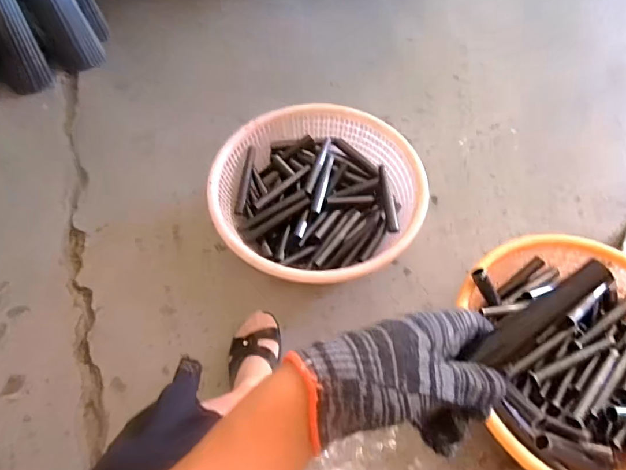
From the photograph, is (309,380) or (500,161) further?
(500,161)

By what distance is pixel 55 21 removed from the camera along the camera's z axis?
1.066 m

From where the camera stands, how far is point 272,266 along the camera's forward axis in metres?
0.730

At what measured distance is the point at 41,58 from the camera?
3.526 feet

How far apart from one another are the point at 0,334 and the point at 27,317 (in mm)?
45

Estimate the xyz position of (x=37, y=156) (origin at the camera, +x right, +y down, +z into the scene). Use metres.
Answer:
(-0.620, -0.177, 0.972)

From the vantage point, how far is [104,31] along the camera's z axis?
3.872ft

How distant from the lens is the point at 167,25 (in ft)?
4.192

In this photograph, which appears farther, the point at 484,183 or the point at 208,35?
the point at 208,35

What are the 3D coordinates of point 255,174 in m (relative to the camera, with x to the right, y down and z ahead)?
(-0.118, -0.126, 0.877)

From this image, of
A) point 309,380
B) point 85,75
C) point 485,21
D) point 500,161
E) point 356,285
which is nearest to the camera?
point 309,380

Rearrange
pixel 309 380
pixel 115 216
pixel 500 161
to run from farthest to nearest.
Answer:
pixel 500 161
pixel 115 216
pixel 309 380

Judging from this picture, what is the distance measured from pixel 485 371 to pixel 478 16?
141.9 cm

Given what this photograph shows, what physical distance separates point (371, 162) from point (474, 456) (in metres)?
0.570

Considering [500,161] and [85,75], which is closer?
[500,161]

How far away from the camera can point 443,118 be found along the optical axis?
106.6 centimetres

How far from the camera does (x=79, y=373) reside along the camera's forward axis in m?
0.742

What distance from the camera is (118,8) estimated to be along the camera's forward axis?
121.9 centimetres

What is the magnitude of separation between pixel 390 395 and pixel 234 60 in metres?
1.226

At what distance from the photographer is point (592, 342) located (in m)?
0.686

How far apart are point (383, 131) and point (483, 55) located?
0.584m

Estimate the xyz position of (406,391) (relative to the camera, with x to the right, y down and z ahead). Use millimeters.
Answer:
(50, 84, 229)

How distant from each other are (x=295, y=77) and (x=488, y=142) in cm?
55.6
